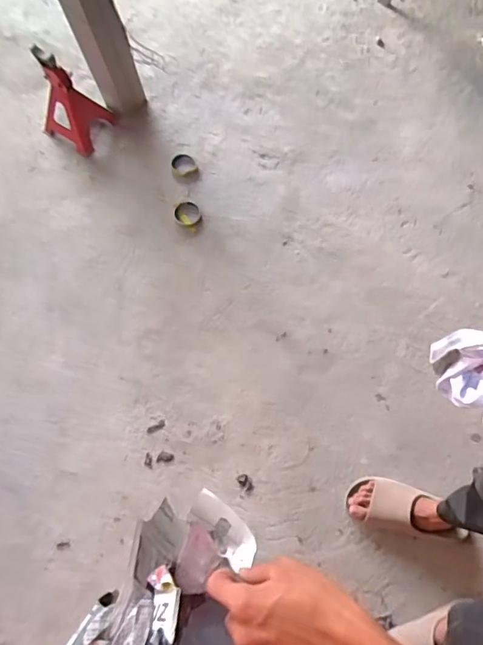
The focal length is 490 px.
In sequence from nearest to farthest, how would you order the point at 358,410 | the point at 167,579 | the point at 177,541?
the point at 167,579
the point at 177,541
the point at 358,410

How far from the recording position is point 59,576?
122.0 cm

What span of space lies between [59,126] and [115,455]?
109.5 cm

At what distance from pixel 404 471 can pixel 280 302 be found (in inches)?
22.55

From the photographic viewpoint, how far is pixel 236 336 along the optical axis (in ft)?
4.562

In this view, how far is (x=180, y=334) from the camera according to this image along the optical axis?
1.408 metres

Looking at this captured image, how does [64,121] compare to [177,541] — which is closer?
[177,541]

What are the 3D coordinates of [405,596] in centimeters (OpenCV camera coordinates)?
(40.4, 67.6, 119.7)

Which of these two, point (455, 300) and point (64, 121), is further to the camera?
point (64, 121)

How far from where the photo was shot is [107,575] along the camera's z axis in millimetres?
1229

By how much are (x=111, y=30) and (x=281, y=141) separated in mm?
607

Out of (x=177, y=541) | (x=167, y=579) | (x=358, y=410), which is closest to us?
(x=167, y=579)

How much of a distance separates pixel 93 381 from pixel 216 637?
974 mm

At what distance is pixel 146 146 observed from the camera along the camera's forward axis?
161.4 cm

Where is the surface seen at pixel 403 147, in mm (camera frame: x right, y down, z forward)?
(569, -611, 1700)

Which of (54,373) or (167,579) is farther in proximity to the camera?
(54,373)

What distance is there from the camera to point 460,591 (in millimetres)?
1189

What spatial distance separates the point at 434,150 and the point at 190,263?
0.961 meters

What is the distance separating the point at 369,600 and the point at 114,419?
31.60 inches

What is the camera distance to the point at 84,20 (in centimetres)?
130.1

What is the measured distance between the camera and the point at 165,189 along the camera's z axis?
1.532m

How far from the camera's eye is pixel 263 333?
1.393m

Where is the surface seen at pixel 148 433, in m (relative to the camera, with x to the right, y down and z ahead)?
(-0.253, 0.305, 1.327)
